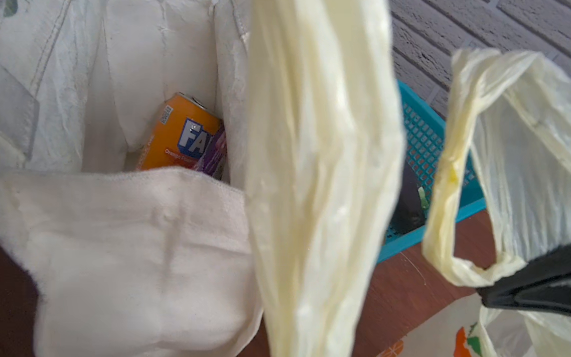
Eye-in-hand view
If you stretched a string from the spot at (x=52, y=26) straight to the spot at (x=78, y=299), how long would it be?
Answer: 15.4 cm
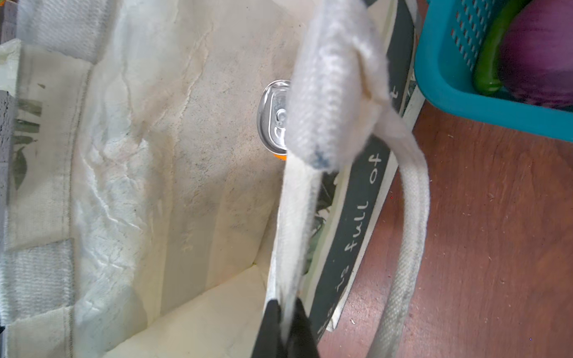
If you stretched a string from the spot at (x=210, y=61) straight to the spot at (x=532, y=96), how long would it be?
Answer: 23.9 cm
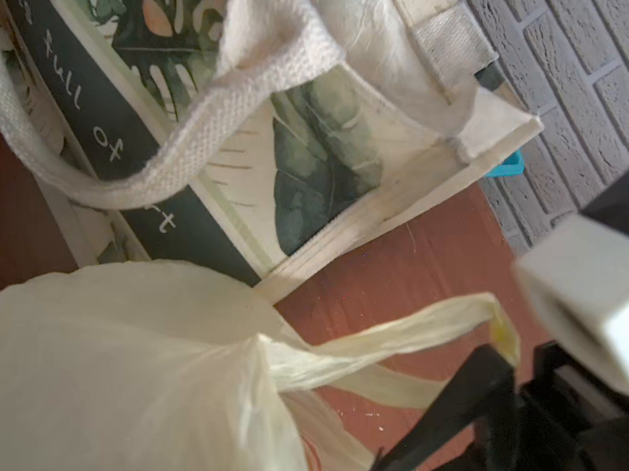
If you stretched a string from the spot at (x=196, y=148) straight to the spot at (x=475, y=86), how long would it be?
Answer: 16.0 cm
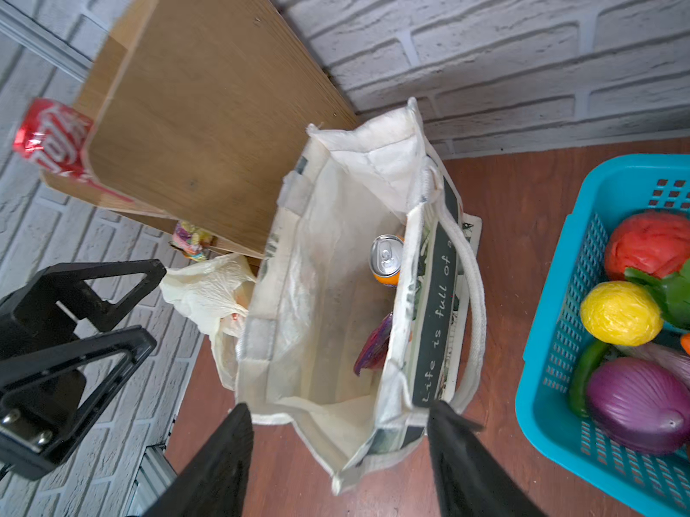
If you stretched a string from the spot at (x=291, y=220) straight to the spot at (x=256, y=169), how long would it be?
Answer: 9.1 cm
